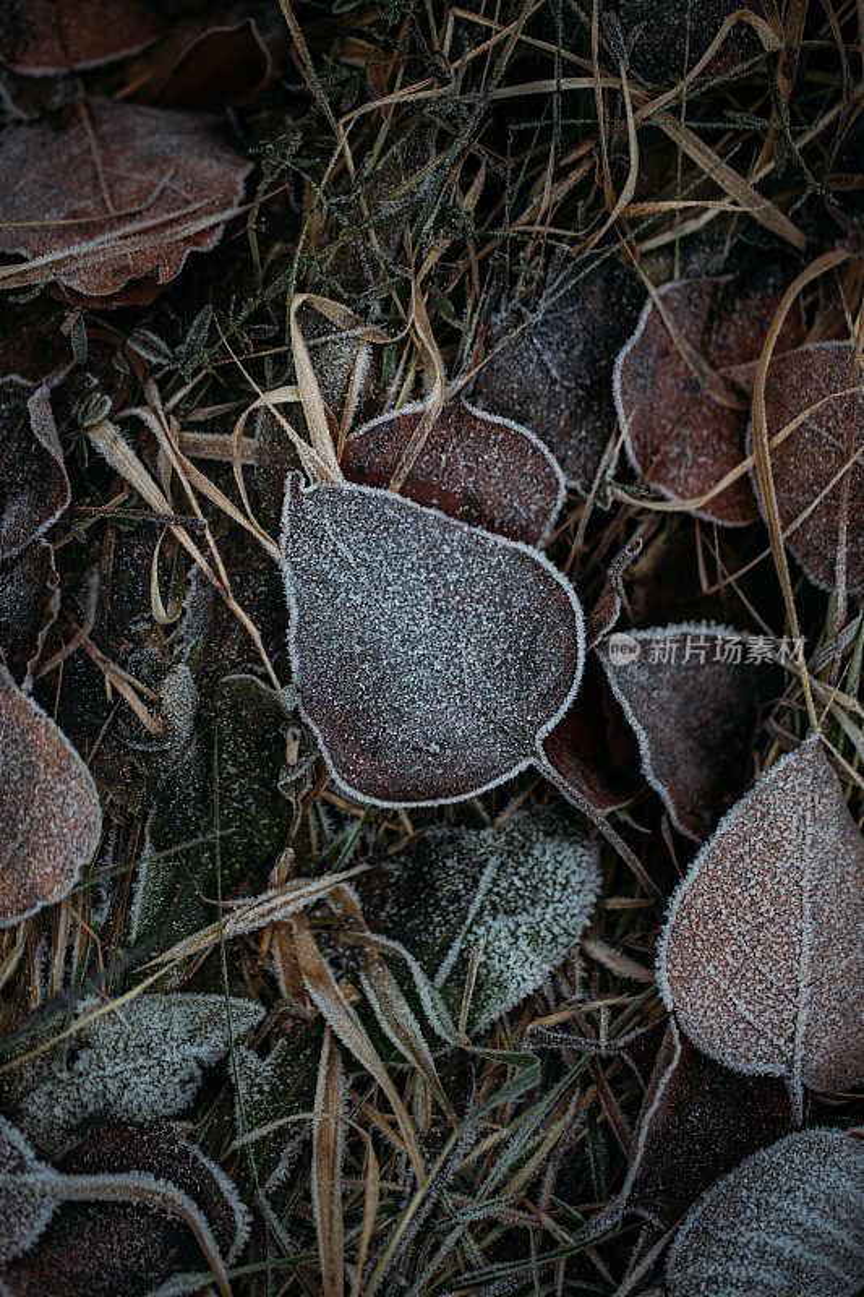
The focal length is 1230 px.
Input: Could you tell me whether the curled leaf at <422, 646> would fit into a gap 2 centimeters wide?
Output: no
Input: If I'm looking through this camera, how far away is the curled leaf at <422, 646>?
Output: 21 centimeters
